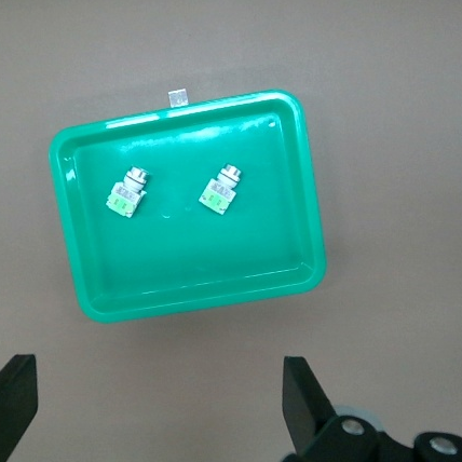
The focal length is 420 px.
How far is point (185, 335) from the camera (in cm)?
58.7
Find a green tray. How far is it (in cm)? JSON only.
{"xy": [195, 257], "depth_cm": 57.7}
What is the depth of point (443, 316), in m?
0.569
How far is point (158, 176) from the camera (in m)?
0.568
